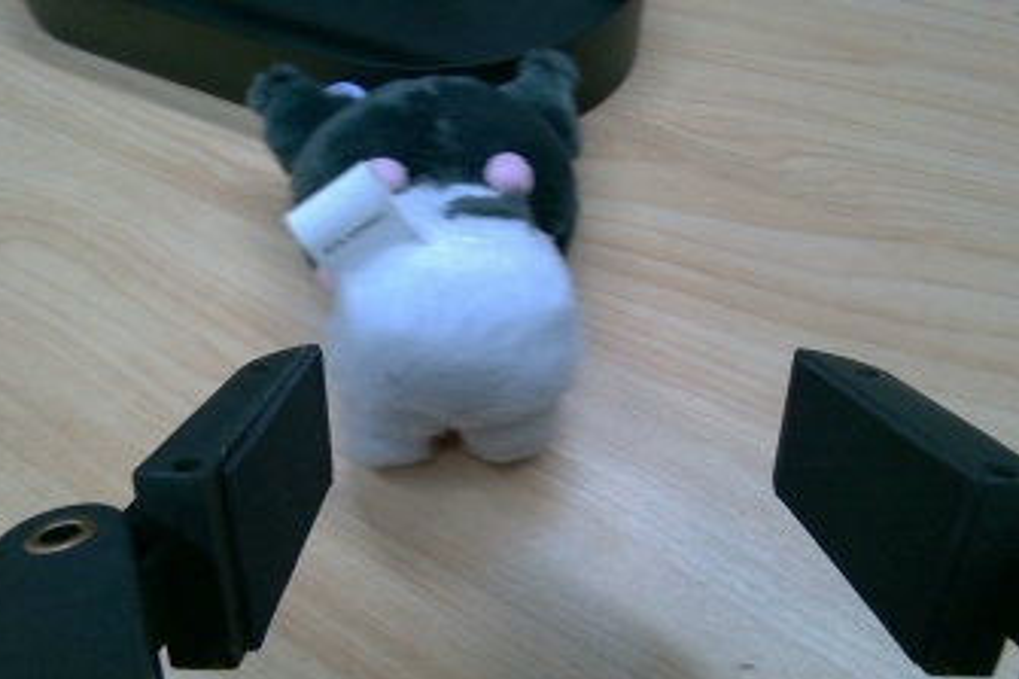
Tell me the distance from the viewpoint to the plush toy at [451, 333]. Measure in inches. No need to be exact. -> Roughly 5 inches from the viewpoint.
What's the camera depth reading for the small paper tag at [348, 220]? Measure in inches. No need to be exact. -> I'd say 4 inches.
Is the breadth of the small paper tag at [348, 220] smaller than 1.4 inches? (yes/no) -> Yes.
